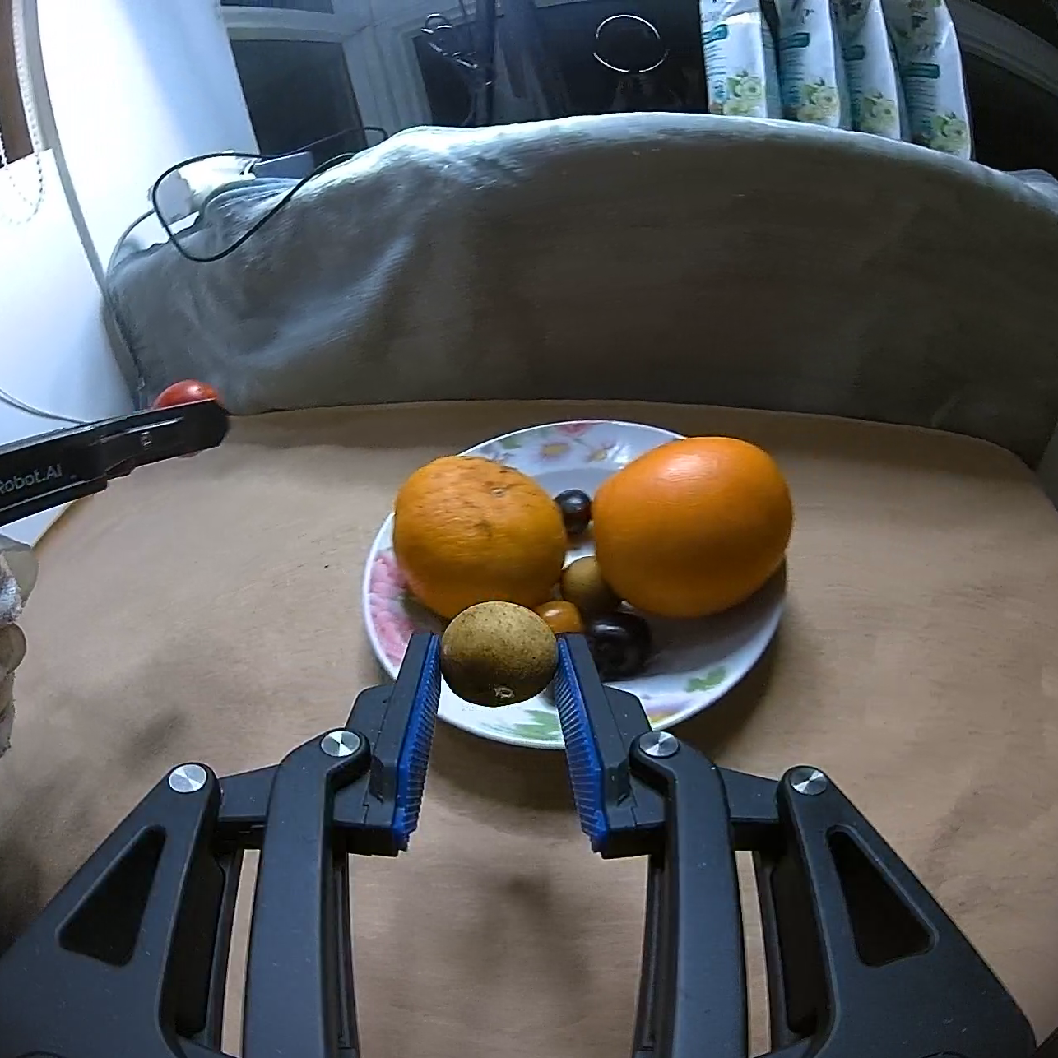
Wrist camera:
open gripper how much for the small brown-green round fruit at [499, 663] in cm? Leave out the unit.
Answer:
2.8
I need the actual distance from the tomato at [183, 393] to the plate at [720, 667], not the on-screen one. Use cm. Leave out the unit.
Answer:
22.6
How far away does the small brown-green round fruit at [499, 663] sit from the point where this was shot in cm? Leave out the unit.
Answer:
11.2
